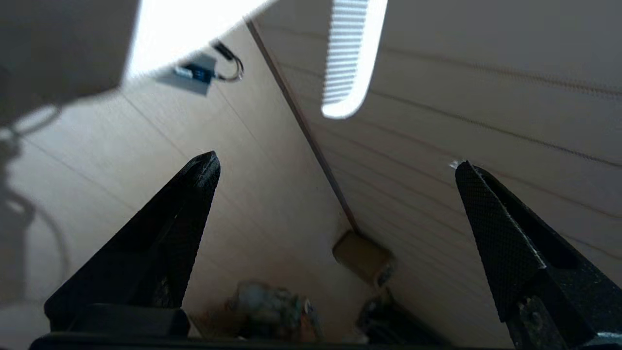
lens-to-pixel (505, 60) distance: 40.0 cm
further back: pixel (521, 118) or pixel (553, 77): pixel (521, 118)
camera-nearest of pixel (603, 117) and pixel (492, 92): pixel (603, 117)
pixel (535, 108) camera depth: 42.2 cm
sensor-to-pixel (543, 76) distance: 38.5 cm
